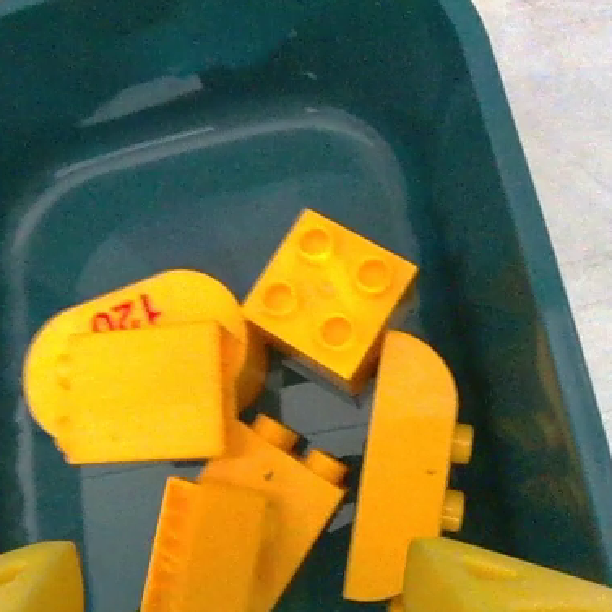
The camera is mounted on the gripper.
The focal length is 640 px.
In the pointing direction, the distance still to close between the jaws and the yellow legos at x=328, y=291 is 7.3 centimetres.
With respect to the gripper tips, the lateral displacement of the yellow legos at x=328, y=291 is 2.1 centimetres right.
